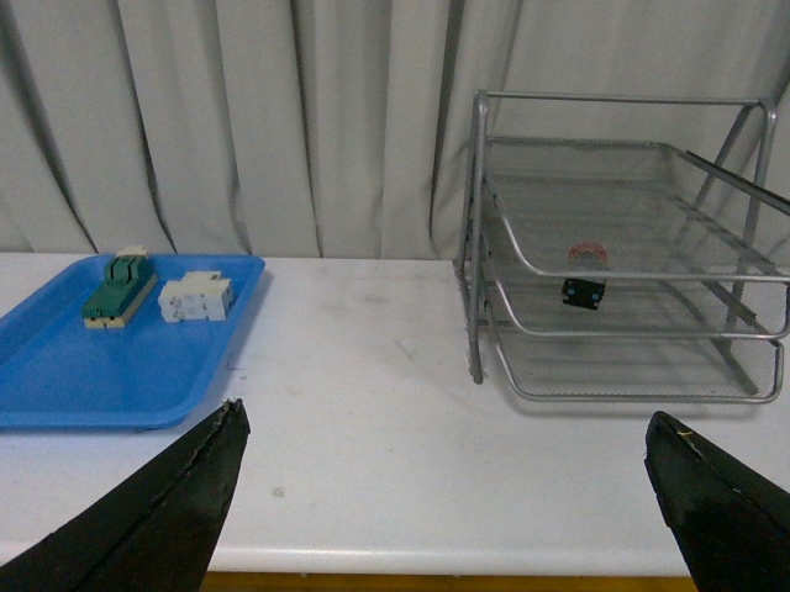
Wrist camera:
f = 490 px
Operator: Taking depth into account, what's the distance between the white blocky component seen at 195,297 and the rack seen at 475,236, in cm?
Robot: about 33.9 cm
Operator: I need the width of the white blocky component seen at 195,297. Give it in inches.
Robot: about 3.3 in
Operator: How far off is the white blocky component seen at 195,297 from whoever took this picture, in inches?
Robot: about 23.2 in
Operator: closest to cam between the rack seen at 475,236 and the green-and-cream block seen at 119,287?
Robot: the rack
